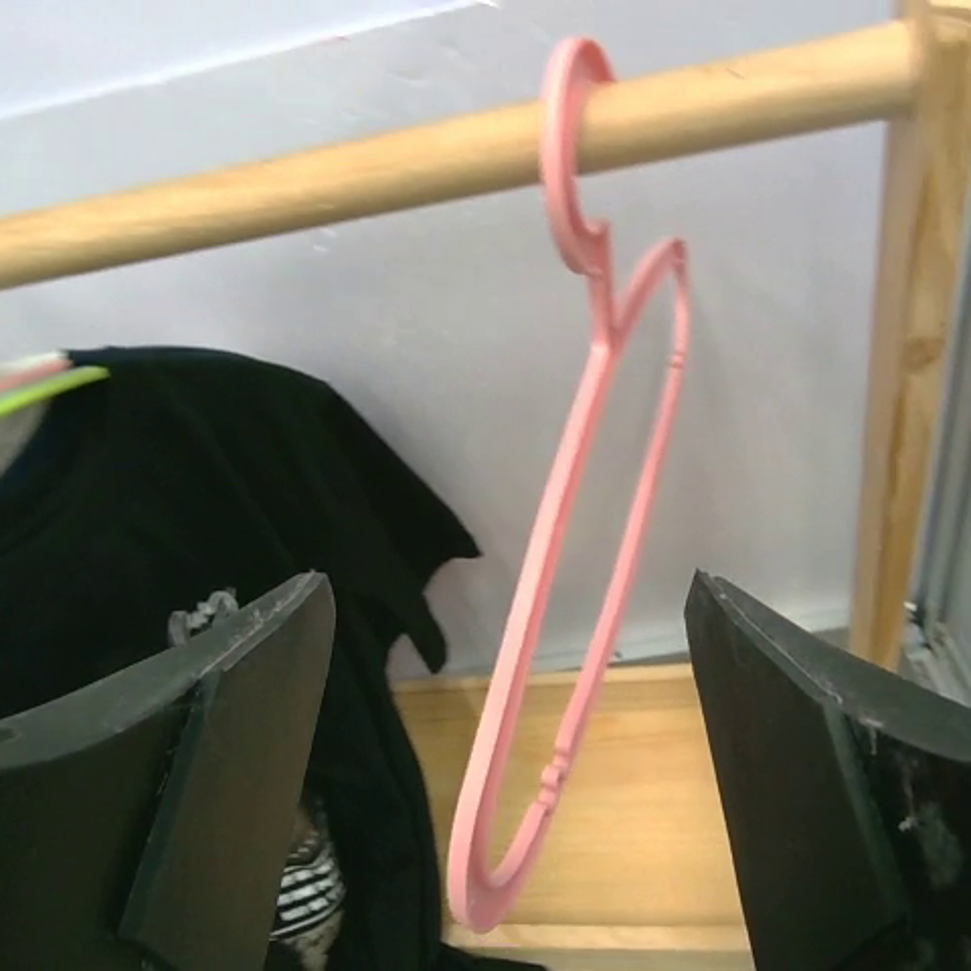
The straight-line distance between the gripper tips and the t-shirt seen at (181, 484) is 356 millimetres.
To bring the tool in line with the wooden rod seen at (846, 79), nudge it right.
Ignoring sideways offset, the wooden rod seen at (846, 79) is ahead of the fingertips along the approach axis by 178 millimetres.
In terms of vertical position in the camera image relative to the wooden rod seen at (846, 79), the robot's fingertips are further down.
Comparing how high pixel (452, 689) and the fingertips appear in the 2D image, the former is lower.
